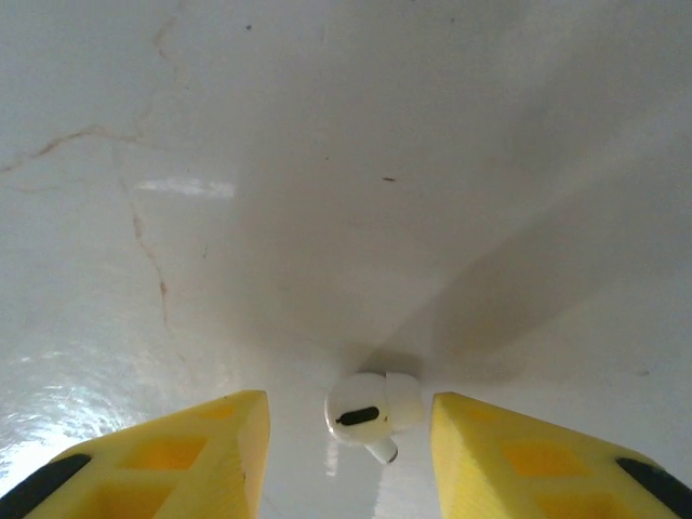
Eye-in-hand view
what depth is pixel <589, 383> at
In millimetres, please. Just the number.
93
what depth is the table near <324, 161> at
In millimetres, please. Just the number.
70
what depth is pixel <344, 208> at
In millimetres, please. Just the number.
75
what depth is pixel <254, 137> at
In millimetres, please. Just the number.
69
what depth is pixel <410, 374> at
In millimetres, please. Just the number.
99
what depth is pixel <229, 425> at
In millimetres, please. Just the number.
73
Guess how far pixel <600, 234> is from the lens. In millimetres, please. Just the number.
71
